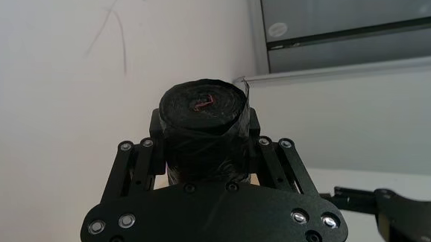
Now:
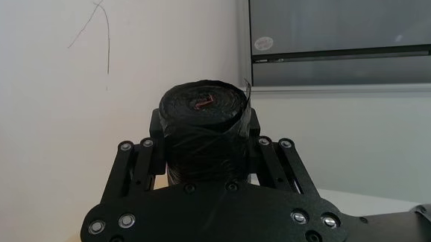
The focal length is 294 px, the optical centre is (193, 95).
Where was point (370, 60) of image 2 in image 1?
[392, 36]
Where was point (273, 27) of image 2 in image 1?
[286, 12]
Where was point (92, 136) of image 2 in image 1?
[116, 135]
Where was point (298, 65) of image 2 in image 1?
[316, 48]
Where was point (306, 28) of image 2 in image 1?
[321, 9]
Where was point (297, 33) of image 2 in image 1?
[312, 16]
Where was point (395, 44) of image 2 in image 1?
[417, 16]
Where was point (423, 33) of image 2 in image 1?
out of view
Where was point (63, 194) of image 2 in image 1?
[95, 191]
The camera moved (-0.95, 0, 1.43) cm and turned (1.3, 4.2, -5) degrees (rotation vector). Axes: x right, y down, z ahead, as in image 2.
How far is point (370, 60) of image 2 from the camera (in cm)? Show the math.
Same point in image 1: (392, 36)
Lens distortion: small
Corrected for the turn = (392, 36) rotated by (-1.3, -4.2, 5) degrees = (365, 61)
Disparity in x = 365 - 370 = -5 px, too small to triangulate
Depth ~ 106.3 cm
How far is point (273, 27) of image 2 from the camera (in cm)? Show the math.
Same point in image 1: (286, 12)
Lens distortion: small
Corrected for the turn = (286, 12) rotated by (-1.3, -4.2, 5) degrees = (269, 28)
Disparity in x = 269 - 273 = -4 px, too small to triangulate
Depth ~ 116.3 cm
